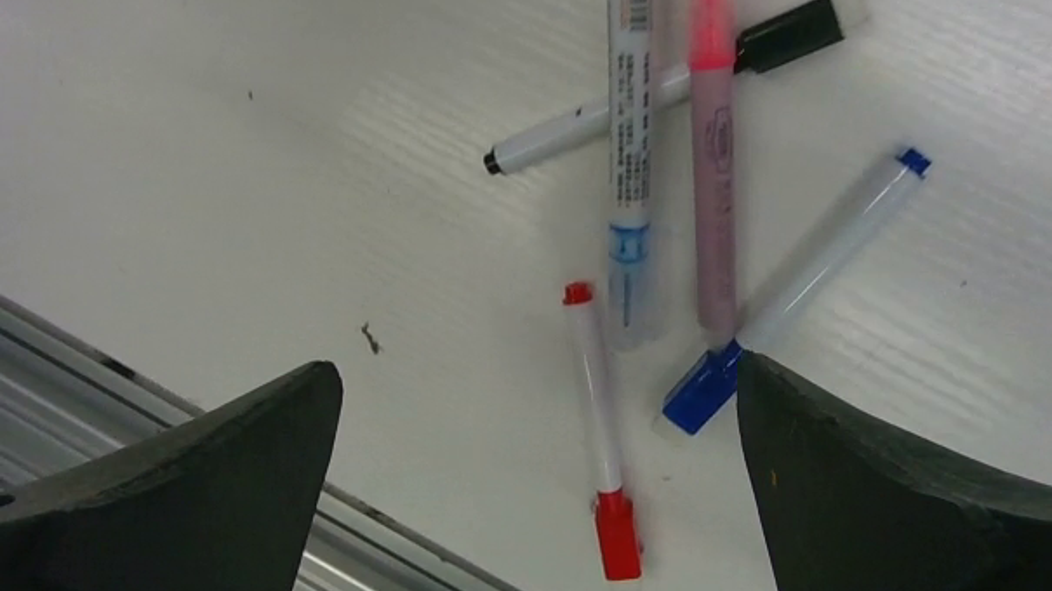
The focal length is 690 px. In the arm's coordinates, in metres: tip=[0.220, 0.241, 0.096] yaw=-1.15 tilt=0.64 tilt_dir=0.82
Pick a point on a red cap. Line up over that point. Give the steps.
Red cap: pixel (619, 546)
Going straight down, the gripper lands at: (603, 285)
Error right in the picture: about 0.007 m
Error up in the picture: about -0.093 m
Picture right, in the arm's axes = (cos(yaw), sin(yaw)) = (cos(-1.15), sin(-1.15)) = (0.408, -0.913)
Picture up, in the arm's axes = (-sin(yaw), cos(yaw)) = (0.913, 0.408)
Move = error right * picture right + error up * picture up = 0.007 * (0.408, -0.913) + (-0.093) * (0.913, 0.408) = (-0.082, -0.044) m
New position = tip + move = (0.220, 0.241) + (-0.082, -0.044) = (0.138, 0.197) m
Length of the move = sqrt((-0.082)^2 + (-0.044)^2) = 0.093 m
Already lined up (within 0.02 m)? 0.093 >= 0.02, so no
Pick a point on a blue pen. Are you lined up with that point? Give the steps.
Blue pen: pixel (632, 73)
Going straight down, the gripper lands at: (603, 285)
Error right in the picture: about 0.010 m
Error up in the picture: about 0.062 m
Picture right, in the arm's axes = (cos(yaw), sin(yaw)) = (cos(-1.15), sin(-1.15)) = (0.408, -0.913)
Picture up, in the arm's axes = (-sin(yaw), cos(yaw)) = (0.913, 0.408)
Move = error right * picture right + error up * picture up = 0.010 * (0.408, -0.913) + 0.062 * (0.913, 0.408) = (0.061, 0.016) m
New position = tip + move = (0.220, 0.241) + (0.061, 0.016) = (0.281, 0.257) m
Length of the move = sqrt(0.061^2 + 0.016^2) = 0.063 m
Lined up (within 0.02 m)? 0.063 >= 0.02, so no
